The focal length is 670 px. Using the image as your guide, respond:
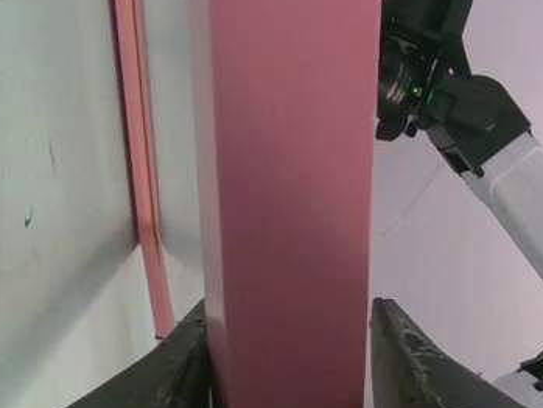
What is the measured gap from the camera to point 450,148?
0.53 meters

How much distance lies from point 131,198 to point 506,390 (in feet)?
1.12

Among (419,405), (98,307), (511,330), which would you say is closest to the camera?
(419,405)

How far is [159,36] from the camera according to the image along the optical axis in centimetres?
52.1

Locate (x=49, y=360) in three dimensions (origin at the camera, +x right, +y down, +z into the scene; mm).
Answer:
(-111, 79, 340)

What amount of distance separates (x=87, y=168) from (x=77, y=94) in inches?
1.77

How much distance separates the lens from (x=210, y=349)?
109 millimetres

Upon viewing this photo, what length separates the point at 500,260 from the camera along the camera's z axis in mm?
793

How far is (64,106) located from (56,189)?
0.05 m

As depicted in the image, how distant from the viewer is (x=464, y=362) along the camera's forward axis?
2.778 ft

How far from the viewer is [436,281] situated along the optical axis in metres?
0.81

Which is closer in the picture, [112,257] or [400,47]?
[112,257]

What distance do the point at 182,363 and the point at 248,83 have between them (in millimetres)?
44

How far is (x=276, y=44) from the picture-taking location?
8.5 cm

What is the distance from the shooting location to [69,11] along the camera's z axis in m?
0.38

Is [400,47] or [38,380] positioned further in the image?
[400,47]

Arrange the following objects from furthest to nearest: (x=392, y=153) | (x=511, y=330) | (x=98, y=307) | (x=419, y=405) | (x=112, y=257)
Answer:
(x=511, y=330) > (x=392, y=153) > (x=112, y=257) > (x=98, y=307) > (x=419, y=405)

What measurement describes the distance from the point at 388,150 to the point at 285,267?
0.67 meters

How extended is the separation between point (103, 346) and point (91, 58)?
18.2 centimetres

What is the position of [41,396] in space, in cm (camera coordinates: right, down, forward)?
(-11.1, 9.3, 32.7)

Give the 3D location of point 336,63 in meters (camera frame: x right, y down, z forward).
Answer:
(0.008, -0.018, 0.086)

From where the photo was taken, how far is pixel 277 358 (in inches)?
3.86

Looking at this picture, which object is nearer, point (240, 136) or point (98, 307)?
point (240, 136)
